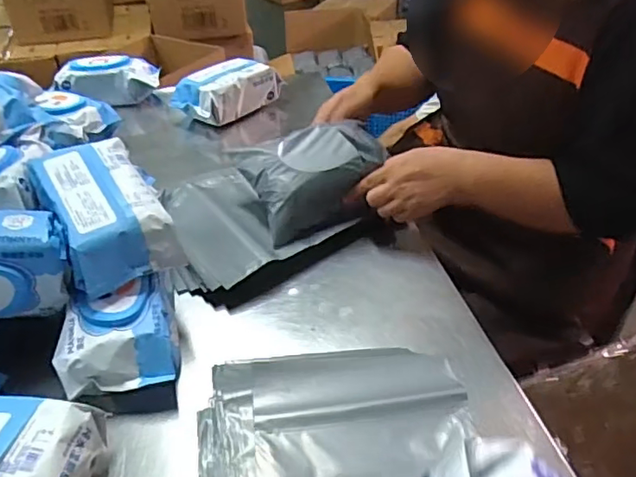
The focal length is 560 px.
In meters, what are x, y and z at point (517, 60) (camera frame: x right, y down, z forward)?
(0.264, -0.236, 0.746)

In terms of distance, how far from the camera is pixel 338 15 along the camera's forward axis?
208.7cm

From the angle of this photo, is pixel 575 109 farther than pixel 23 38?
No

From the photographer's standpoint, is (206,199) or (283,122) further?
(283,122)

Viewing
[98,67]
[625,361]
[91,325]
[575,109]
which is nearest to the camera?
[91,325]

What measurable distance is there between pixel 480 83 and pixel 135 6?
181.4cm

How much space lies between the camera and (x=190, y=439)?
1.684 feet

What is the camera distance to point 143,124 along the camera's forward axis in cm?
109.9

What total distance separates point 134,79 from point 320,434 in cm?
82.1

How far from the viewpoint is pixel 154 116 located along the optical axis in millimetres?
1103

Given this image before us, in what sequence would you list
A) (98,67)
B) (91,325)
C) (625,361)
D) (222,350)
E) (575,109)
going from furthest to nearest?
(98,67) → (625,361) → (575,109) → (222,350) → (91,325)

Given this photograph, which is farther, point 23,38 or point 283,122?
point 23,38

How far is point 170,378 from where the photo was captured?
547 mm

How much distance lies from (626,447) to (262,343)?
648 millimetres

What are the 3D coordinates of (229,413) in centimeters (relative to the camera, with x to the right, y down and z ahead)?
(-7.3, 14.5, 46.5)

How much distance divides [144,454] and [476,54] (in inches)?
26.18

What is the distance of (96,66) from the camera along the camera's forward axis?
1.042 metres

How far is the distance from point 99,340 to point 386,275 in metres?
0.331

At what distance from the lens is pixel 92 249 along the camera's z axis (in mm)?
538

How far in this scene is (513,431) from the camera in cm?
51.5

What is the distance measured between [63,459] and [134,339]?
0.127 m

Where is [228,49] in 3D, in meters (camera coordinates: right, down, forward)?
(-0.322, -0.679, 2.022)

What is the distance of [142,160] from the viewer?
1.020 metres
